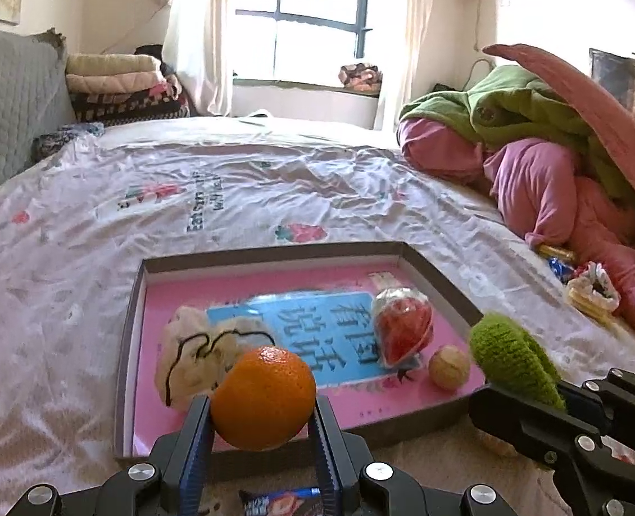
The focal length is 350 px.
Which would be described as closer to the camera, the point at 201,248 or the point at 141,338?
the point at 141,338

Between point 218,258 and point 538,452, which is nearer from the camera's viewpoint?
point 538,452

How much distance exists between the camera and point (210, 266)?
34.7cm

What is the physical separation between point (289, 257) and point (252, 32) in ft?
11.09

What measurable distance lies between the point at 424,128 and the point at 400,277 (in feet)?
2.48

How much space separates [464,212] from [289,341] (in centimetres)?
47.7

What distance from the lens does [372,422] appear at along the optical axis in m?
0.18

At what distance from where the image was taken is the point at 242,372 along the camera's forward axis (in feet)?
0.33

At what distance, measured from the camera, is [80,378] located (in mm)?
206

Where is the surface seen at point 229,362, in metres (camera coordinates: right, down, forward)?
(-0.056, 0.067, 0.211)

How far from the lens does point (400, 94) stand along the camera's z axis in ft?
8.97

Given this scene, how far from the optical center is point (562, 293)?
45.5 cm

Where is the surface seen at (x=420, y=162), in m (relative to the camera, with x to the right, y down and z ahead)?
(0.303, -0.285, 0.963)

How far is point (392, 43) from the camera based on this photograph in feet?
8.49

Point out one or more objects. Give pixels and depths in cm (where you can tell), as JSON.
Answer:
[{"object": "flat box", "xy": [345, 406], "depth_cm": 22.6}, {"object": "cream cloth bag", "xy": [196, 352], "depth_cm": 19.8}, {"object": "small tan ball", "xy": [449, 367], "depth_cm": 23.7}, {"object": "bright window", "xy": [315, 4]}, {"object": "bed", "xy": [6, 290], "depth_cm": 26.4}]

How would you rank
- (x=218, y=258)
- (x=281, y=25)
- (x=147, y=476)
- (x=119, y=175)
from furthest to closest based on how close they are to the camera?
1. (x=281, y=25)
2. (x=119, y=175)
3. (x=218, y=258)
4. (x=147, y=476)

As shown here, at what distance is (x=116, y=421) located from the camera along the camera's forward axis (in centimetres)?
15.7

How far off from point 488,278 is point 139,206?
20.73 inches
